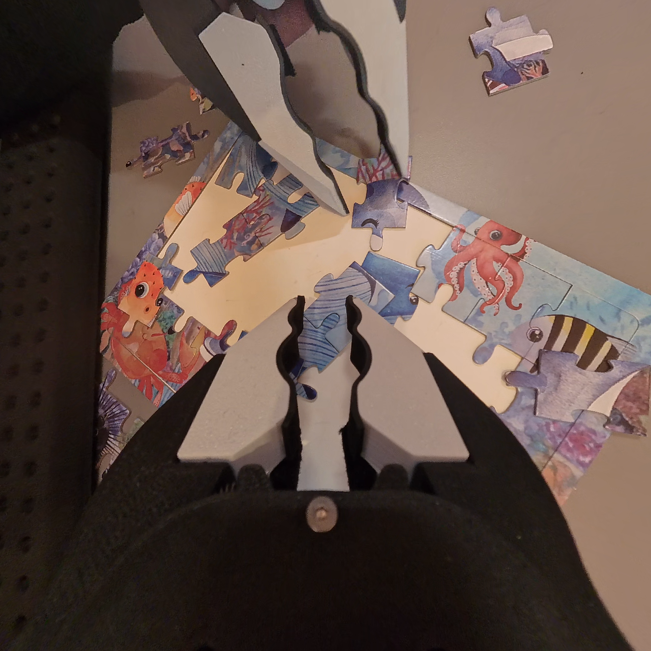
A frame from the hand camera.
Question: How far off is the surface at (385, 104) from whoever took this picture, in metres? Leave out the unit.
Answer: 0.132

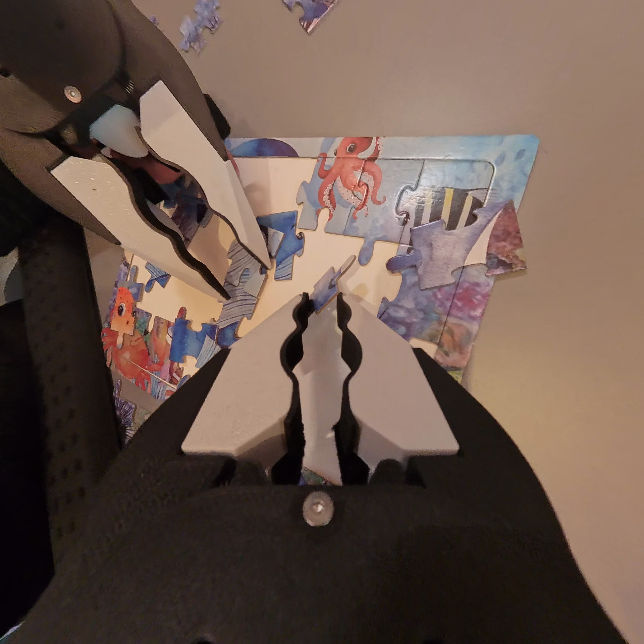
Question: How far off is the surface at (535, 178) from whoever took this picture, in metres? Leave out the unit.
Answer: 0.126

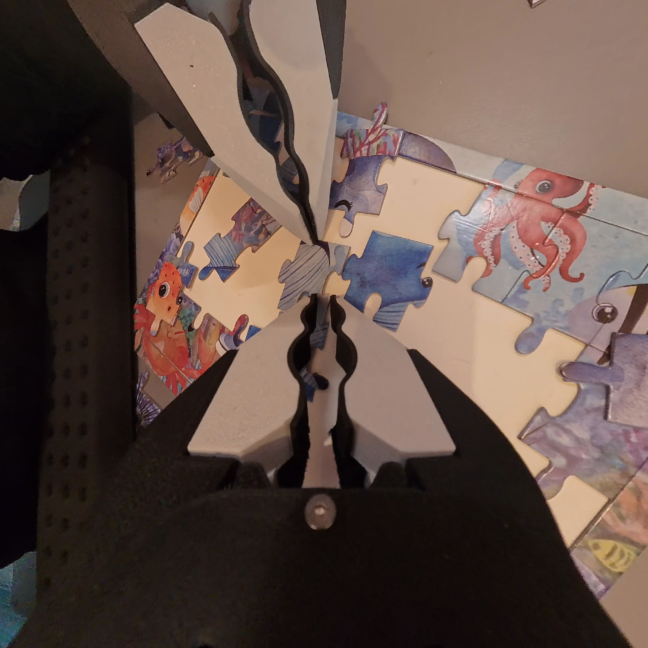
Question: How far off is the surface at (52, 354) from whoever took this picture, in metres? Leave out the unit.
Answer: 0.224

